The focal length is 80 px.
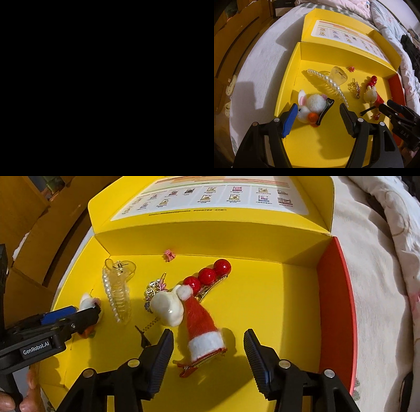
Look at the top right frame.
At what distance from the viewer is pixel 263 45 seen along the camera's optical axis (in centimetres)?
18.5

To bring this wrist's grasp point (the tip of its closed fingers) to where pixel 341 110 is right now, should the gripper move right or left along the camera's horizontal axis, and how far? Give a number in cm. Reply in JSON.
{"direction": "right", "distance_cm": 3.4}

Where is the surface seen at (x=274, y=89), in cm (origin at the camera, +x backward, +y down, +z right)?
(-13.8, 1.0, -8.4)

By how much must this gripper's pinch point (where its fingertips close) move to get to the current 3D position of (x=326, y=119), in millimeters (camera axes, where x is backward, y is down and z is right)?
(-7, 29, 17)

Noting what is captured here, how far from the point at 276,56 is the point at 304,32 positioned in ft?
0.276

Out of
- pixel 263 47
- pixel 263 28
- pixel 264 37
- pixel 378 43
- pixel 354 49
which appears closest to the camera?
pixel 354 49

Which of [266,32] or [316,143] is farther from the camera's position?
[266,32]

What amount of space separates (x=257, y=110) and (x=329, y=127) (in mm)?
143

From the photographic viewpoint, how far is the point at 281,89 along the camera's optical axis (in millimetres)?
98

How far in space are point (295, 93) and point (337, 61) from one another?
0.396 feet

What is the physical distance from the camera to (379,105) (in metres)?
0.126

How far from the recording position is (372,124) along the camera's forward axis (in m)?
0.068

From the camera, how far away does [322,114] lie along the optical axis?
11.4 centimetres

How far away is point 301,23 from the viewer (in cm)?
23.0

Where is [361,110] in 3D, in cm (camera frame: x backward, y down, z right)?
(-15.0, 5.9, 9.9)

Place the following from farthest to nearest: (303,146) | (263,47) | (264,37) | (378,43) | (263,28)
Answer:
(263,28) → (378,43) → (264,37) → (263,47) → (303,146)

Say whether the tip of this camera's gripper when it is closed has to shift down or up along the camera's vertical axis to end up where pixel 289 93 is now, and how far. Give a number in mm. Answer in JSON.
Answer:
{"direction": "up", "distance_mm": 19}

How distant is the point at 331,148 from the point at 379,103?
146 millimetres

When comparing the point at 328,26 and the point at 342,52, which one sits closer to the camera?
the point at 342,52

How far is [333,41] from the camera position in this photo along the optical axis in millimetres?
157

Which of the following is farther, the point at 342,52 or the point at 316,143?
the point at 342,52

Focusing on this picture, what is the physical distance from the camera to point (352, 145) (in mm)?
117

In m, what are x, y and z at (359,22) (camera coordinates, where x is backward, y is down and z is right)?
(-0.259, -0.299, 0.204)

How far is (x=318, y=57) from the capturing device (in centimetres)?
17.6

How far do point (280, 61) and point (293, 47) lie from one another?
0.051m

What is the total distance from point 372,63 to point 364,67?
24mm

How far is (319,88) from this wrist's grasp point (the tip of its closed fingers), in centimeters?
4.0
